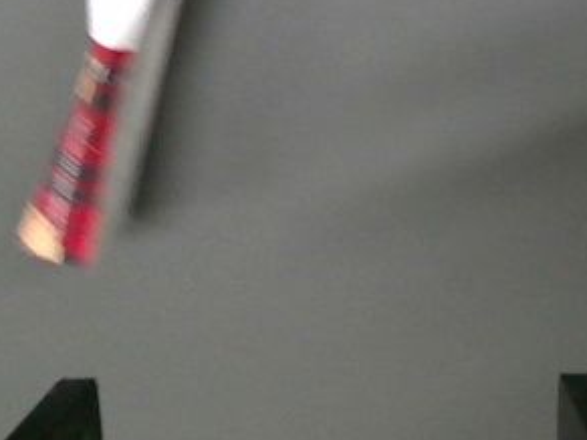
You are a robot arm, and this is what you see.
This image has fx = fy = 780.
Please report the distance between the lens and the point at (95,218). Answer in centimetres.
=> around 52.2 centimeters
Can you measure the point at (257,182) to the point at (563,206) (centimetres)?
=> around 20.8 centimeters
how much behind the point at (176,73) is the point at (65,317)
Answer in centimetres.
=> around 8.8 centimeters
